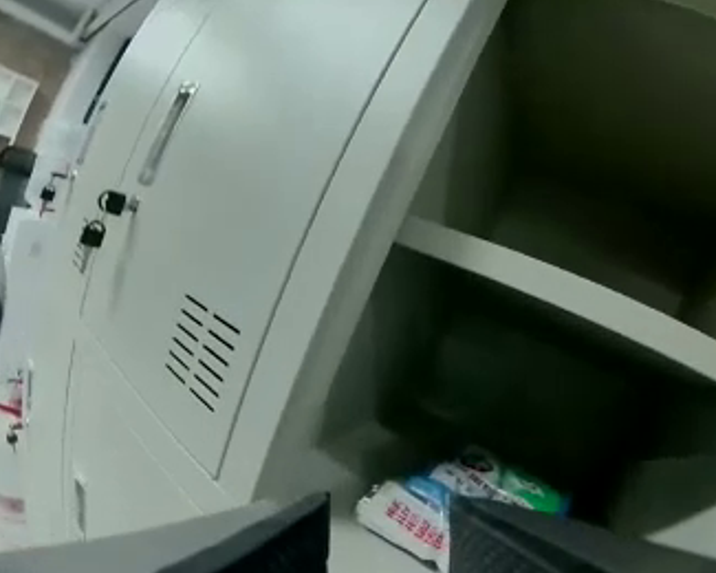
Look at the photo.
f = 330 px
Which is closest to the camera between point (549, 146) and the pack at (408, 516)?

the pack at (408, 516)

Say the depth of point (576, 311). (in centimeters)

Looks like 16.2 cm.

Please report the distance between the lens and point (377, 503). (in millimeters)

It's roughly 191 mm from the lens.

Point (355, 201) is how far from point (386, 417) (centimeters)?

Best guess: 34.4 cm.

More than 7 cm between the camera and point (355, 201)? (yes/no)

yes

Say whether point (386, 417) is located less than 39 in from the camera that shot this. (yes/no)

yes

